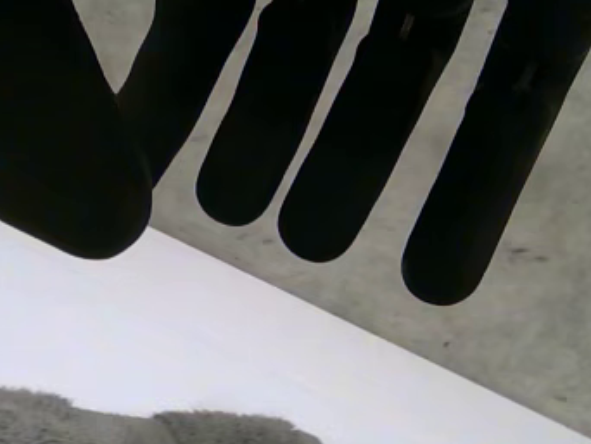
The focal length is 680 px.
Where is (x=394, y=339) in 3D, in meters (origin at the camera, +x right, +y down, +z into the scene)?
(0.081, 0.097, 0.565)

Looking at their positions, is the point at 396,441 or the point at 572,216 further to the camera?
the point at 572,216

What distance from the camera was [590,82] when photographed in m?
0.515

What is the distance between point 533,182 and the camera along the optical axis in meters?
0.530

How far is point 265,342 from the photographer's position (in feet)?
1.447

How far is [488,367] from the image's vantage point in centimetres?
55.3

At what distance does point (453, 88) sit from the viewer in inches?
20.95

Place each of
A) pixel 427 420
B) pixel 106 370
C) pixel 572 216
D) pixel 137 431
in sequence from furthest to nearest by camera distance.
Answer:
pixel 572 216
pixel 427 420
pixel 106 370
pixel 137 431

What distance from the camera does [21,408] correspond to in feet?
0.653

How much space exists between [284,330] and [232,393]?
0.118 meters

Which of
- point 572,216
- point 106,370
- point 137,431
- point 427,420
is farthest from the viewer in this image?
point 572,216

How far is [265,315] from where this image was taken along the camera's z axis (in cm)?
49.1

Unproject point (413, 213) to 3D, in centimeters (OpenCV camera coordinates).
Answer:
(9.2, -0.6, 54.9)

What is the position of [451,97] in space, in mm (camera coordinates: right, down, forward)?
(116, -92, 533)

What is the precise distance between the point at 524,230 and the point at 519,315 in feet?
0.218

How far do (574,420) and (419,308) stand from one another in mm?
149

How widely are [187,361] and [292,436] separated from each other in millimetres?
131

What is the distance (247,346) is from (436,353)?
20.0 cm

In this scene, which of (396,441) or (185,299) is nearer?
(396,441)

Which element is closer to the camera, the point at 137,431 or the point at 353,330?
the point at 137,431

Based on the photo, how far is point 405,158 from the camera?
21.45 inches

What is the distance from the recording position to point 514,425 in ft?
1.610

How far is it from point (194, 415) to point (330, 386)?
0.181 metres
